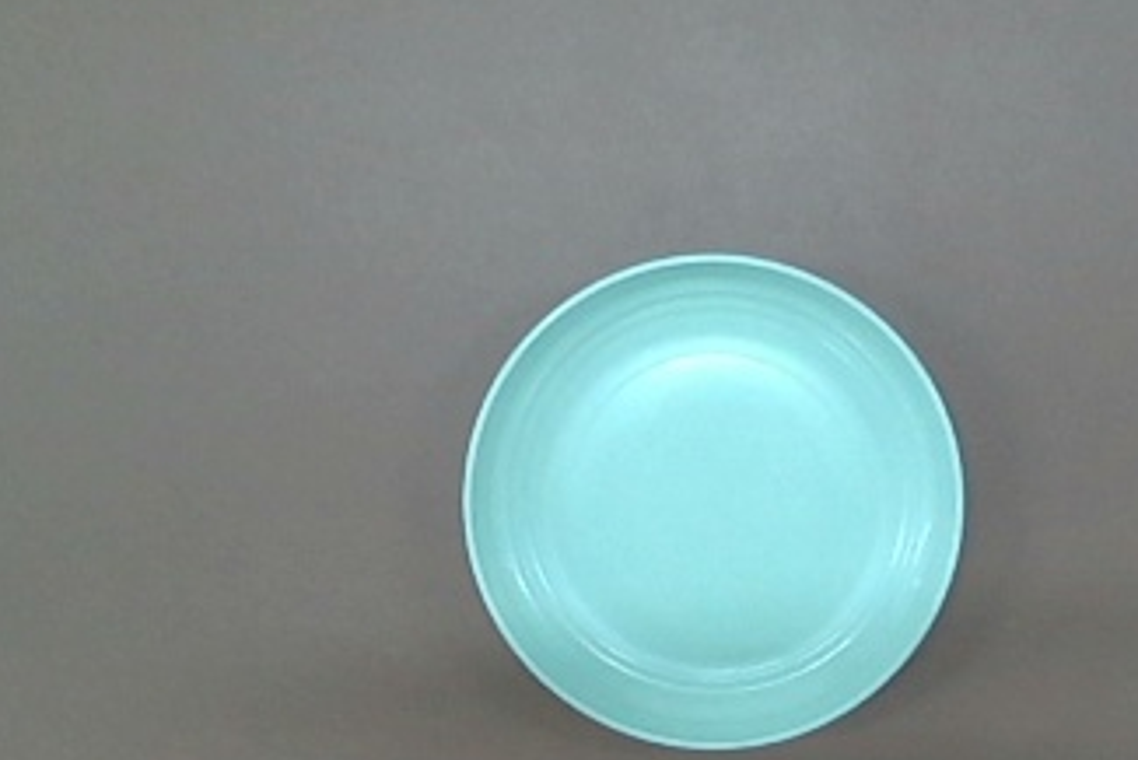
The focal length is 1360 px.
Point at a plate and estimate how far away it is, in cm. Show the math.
Pixel: (712, 460)
Edge pixels: (467, 502), (961, 502)
Size in the image = 961 - 467 = 494 px
Actual size ≈ 19.5 cm
Distance from the camera = focal length × actual size / size in the image = 1360 × 19.5 / 494 = 53.7 cm
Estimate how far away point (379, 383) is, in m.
0.556
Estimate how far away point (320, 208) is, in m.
0.549
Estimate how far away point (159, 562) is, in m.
0.565
